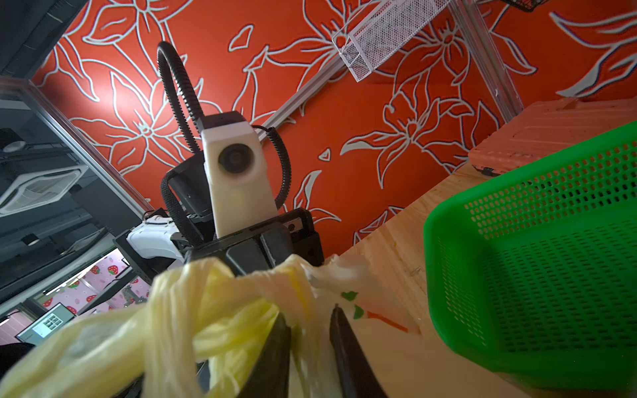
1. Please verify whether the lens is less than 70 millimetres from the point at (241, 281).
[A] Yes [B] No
B
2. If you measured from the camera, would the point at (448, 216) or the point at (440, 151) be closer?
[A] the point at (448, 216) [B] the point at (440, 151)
A
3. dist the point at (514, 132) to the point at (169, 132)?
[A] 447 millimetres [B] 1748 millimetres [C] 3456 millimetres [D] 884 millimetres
D
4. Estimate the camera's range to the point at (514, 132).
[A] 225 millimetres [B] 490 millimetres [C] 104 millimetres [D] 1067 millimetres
B
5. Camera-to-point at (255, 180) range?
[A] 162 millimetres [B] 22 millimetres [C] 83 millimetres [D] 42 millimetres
A
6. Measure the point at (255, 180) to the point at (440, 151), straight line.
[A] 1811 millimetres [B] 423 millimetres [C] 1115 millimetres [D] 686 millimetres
D
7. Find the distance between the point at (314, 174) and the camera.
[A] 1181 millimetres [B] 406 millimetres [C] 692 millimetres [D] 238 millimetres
C
